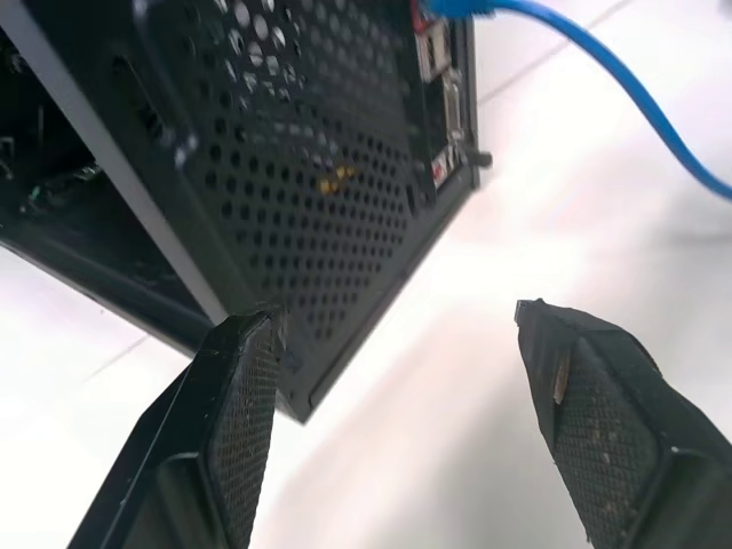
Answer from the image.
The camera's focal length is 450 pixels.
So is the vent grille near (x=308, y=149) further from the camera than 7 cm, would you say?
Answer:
yes
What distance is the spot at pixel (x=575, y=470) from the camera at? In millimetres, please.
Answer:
around 76 mm
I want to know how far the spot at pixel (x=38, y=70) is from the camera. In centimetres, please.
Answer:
around 9.0 cm
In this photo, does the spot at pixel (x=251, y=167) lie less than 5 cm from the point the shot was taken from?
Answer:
no
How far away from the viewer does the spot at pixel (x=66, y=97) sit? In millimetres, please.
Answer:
around 94 mm
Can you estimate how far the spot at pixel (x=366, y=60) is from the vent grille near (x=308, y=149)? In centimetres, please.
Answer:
around 4.4 cm
